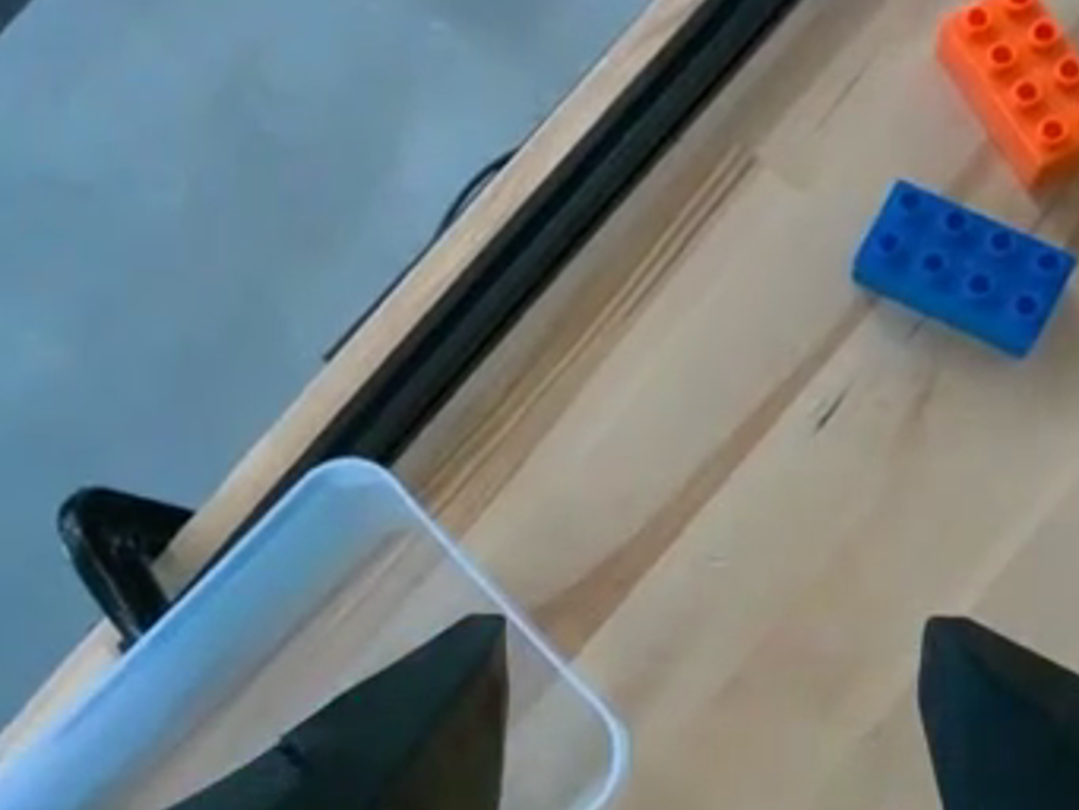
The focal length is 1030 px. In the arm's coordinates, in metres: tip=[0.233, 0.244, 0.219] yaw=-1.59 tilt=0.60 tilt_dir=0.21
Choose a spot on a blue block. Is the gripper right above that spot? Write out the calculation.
Blue block: pixel (944, 261)
Where the gripper would land: (783, 710)
Gap right in the image: about 0.057 m
Gap up in the image: about 0.142 m
Image right, in the arm's axes = (cos(yaw), sin(yaw)) = (cos(-1.59), sin(-1.59)) = (-0.019, -1.000)
Image up, in the arm's axes = (-sin(yaw), cos(yaw)) = (1.000, -0.019)
Move = gap right * image right + gap up * image up = 0.057 * (-0.019, -1.000) + 0.142 * (1.000, -0.019) = (0.141, -0.060) m
New position = tip + move = (0.233, 0.244) + (0.141, -0.060) = (0.374, 0.184) m
Distance to move = sqrt(0.141^2 + (-0.060)^2) = 0.153 m
Lined up (within 0.02 m)? 0.153 >= 0.02, so no
